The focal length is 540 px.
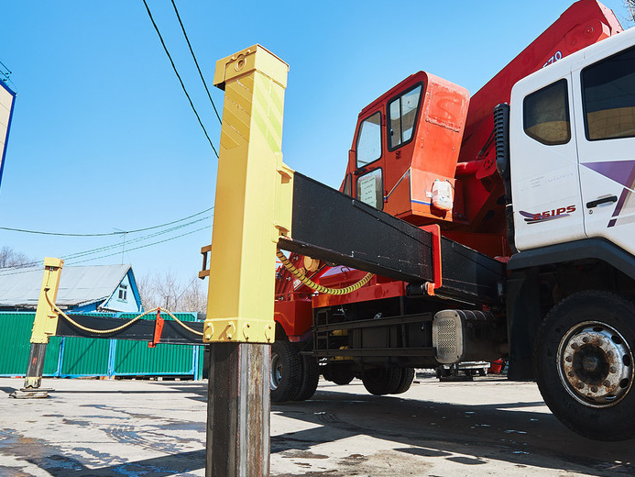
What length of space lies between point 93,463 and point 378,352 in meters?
2.98

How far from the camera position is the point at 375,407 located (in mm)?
7961

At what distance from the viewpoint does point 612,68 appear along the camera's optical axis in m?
3.90

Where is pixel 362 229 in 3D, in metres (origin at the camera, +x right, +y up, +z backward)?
(0.29, 0.05, -3.32)

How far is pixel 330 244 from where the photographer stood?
3029 mm

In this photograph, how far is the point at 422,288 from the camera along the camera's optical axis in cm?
447

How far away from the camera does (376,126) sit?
6854 mm

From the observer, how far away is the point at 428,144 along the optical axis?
19.6ft

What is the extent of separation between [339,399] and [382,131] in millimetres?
4877

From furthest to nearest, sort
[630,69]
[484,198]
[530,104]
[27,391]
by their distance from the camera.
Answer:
[27,391] > [484,198] > [530,104] > [630,69]

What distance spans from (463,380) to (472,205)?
1218 cm

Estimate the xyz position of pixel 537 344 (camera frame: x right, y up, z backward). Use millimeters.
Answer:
(1723, -832, -4047)

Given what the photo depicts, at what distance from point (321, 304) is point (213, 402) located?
528 cm

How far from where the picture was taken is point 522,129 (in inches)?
179

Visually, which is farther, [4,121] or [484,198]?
[4,121]

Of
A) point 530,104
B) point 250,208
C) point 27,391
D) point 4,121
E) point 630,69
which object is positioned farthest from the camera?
point 4,121

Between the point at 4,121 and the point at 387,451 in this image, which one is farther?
the point at 4,121

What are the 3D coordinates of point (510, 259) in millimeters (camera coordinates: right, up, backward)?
(1658, -179, -4444)

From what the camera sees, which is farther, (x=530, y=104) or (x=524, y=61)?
(x=524, y=61)

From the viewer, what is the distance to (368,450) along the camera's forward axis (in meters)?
4.60

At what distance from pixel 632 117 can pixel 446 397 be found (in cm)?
730

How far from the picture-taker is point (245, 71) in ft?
8.66

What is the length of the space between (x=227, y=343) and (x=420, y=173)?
3962 mm
